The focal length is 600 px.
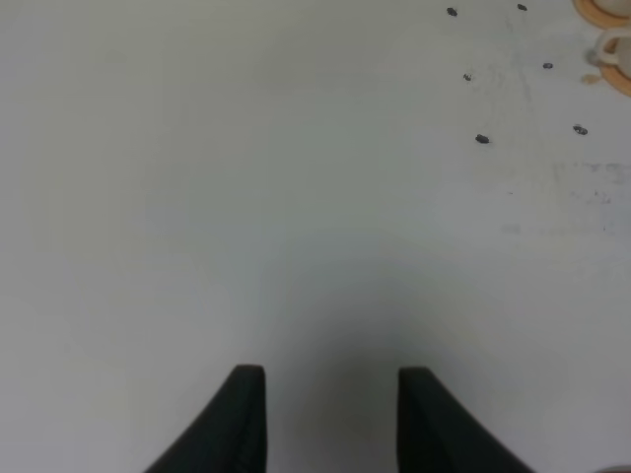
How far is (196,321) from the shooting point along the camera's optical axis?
0.33 meters

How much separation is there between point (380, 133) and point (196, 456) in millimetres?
348

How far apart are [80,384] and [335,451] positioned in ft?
0.45

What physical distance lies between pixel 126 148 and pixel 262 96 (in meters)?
0.10

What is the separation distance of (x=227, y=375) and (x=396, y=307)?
0.10m

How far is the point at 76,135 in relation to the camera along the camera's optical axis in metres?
0.40

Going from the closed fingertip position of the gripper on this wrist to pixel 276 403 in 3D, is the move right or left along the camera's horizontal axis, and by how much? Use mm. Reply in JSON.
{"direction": "left", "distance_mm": 27}

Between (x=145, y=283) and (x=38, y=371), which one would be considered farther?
(x=145, y=283)

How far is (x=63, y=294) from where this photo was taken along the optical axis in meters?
0.34

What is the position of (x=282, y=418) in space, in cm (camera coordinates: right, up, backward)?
(-2.0, -9.2, -31.0)

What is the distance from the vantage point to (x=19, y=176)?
1.239ft

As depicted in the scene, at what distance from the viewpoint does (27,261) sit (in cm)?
34.7

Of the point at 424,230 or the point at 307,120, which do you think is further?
the point at 307,120

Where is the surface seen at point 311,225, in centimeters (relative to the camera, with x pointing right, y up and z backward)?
(-0.6, 0.9, -37.1)

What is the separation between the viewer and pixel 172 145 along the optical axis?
397 mm

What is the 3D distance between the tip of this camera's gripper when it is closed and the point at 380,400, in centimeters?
20.3

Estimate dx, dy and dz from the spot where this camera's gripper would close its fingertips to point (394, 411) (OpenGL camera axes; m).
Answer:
(0.035, -0.060, -0.191)

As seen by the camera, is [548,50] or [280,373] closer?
[280,373]

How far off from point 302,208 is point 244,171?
4.7 centimetres

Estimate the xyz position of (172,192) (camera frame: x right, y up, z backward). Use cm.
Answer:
(-9.4, 3.0, -37.7)

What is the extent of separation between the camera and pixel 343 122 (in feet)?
1.36

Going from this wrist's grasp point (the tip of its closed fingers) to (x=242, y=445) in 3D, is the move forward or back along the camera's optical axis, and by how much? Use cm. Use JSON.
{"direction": "back", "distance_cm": 2.4}

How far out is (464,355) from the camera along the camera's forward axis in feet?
1.09

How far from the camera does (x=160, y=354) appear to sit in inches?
12.72

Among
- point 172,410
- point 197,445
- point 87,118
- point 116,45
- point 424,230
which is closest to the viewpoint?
point 197,445

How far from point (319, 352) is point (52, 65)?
0.933 feet

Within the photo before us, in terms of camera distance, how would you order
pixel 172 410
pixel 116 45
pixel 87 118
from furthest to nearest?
1. pixel 116 45
2. pixel 87 118
3. pixel 172 410
